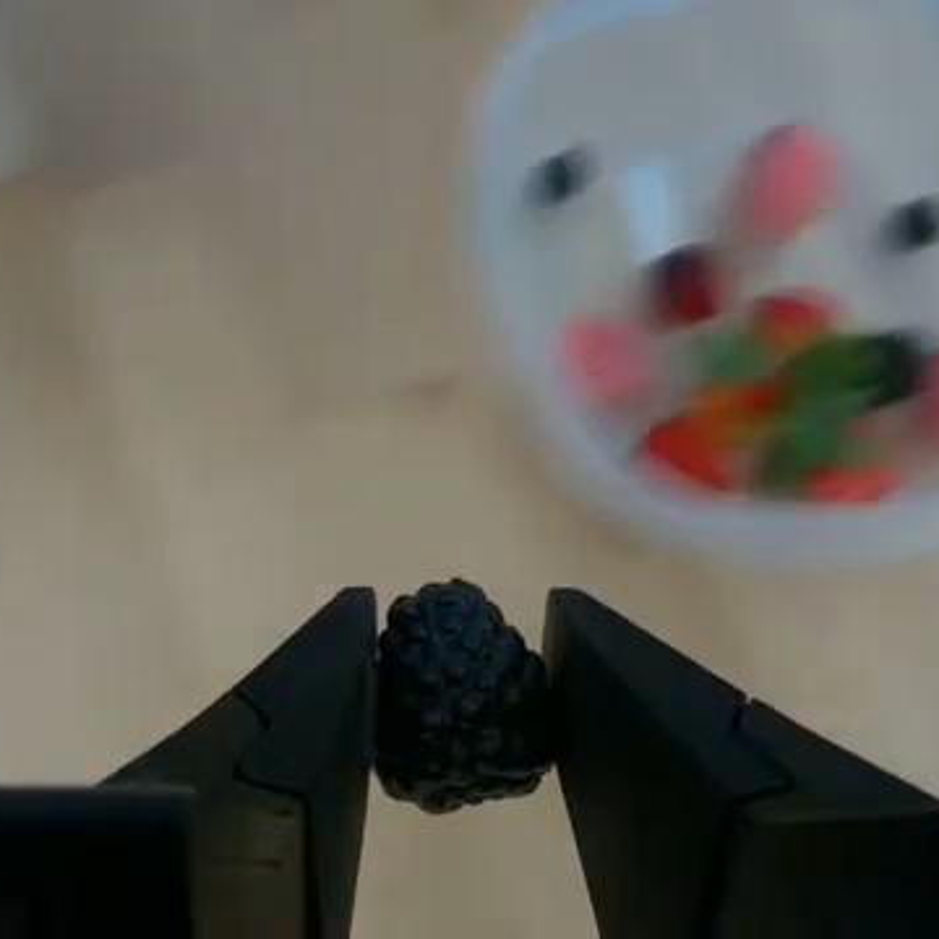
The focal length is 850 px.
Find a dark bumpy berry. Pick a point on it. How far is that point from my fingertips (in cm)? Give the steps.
Where the fingertips would meet: pixel (464, 625), depth: about 11.0 cm
Dark bumpy berry: pixel (462, 729), depth: about 9.5 cm
Forward = object depth - fingertip depth = 9.5 - 11.0 = -1.5 cm
Right of the fingertips: about -0.1 cm
Down from the fingertips: about 0.9 cm
Total distance = sqrt(forward^2 + right^2 + down^2) = sqrt((-1.5)^2 + (-0.1)^2 + 0.9^2) = 1.8 cm
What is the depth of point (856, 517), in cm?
24.1
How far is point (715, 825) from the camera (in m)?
0.06
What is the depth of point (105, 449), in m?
0.24
